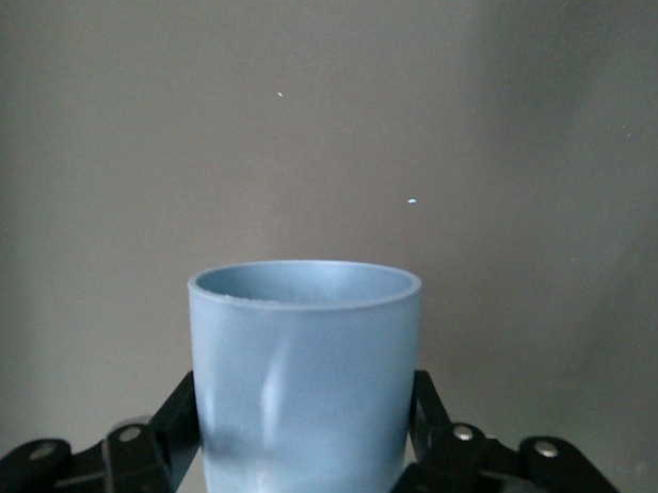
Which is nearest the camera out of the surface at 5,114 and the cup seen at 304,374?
It looks like the cup seen at 304,374 is nearer.
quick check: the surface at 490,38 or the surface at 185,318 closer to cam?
That would be the surface at 490,38.
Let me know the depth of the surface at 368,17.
Looks like 350 millimetres.
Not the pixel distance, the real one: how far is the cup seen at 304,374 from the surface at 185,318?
Roughly 430 millimetres.
